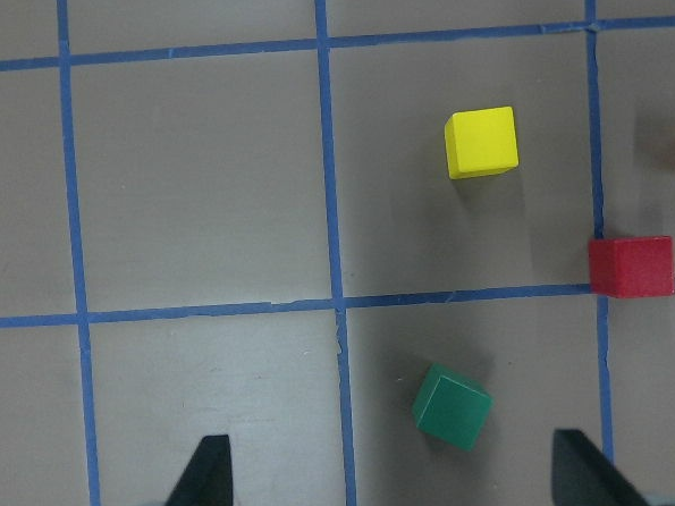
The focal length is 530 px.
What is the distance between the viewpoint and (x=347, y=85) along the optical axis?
0.484 metres

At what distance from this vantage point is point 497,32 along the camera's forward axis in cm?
47.9

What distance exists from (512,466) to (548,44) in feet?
1.281

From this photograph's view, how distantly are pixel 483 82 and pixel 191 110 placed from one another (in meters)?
0.270

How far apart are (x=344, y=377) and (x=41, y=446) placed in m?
0.293

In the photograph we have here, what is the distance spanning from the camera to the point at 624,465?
0.482 metres

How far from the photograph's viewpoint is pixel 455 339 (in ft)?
1.590

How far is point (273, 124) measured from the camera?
487 mm

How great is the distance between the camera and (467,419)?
43.4 cm

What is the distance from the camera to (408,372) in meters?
0.486

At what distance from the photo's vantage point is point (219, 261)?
0.490 metres

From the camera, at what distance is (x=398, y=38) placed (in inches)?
18.98

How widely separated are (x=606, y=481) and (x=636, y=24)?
493 mm

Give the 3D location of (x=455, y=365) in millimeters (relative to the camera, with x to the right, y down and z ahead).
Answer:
(109, 105, 485)

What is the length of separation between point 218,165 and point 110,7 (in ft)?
0.579

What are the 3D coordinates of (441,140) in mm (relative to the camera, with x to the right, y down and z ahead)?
(96, -104, 482)

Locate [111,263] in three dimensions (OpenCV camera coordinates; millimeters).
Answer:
(-210, 10, 494)

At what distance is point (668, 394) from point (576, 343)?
0.098 meters
